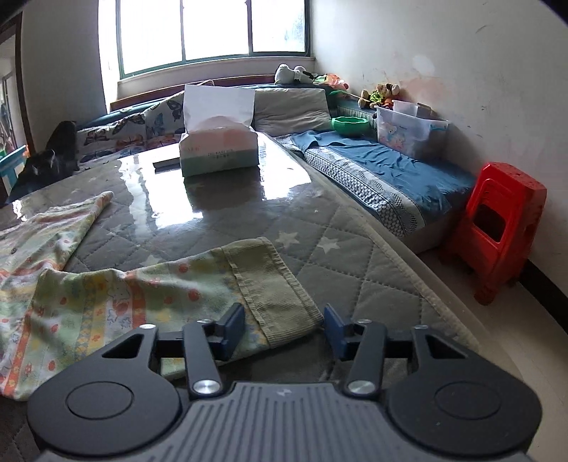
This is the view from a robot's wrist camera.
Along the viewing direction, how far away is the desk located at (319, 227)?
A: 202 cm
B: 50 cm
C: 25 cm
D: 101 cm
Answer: C
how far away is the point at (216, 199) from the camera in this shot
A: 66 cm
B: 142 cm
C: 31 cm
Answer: C
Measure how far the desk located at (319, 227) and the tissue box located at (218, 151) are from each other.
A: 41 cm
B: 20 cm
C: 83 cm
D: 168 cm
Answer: B
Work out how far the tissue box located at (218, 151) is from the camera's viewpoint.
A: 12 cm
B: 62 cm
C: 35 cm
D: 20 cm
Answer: C
